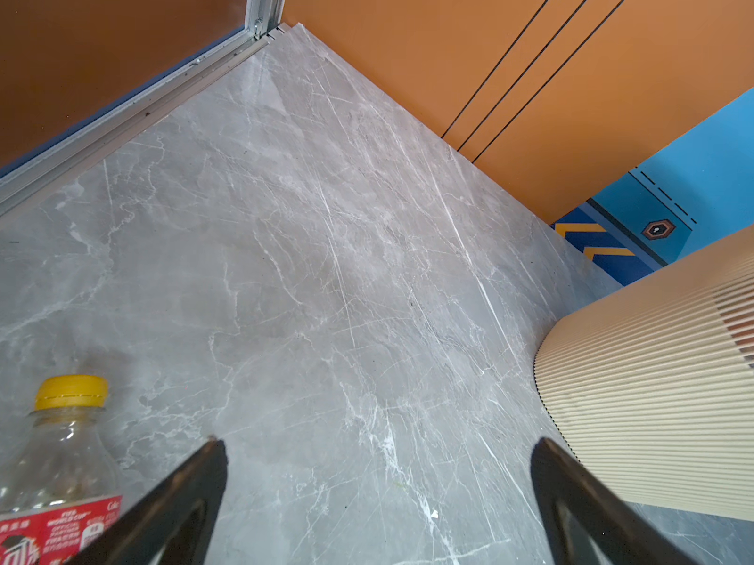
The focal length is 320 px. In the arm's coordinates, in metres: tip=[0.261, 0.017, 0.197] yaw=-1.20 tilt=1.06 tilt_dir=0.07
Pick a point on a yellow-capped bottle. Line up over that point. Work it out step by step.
Yellow-capped bottle: at (55, 464)
Going straight down, the gripper lands at: (260, 467)
Error right in the picture ≈ -0.110 m
Error up in the picture ≈ 0.001 m
Picture right, in the arm's axes = (cos(yaw), sin(yaw)) = (cos(-1.20), sin(-1.20)) = (0.362, -0.932)
Picture up, in the arm's axes = (-sin(yaw), cos(yaw)) = (0.932, 0.362)
Move = error right * picture right + error up * picture up = -0.110 * (0.362, -0.932) + 0.001 * (0.932, 0.362) = (-0.039, 0.103) m
New position = tip + move = (0.261, 0.017) + (-0.039, 0.103) = (0.222, 0.120) m
Length of the move = sqrt((-0.039)^2 + 0.103^2) = 0.110 m
Lined up before moving (within 0.02 m)? 0.110 >= 0.02, so no
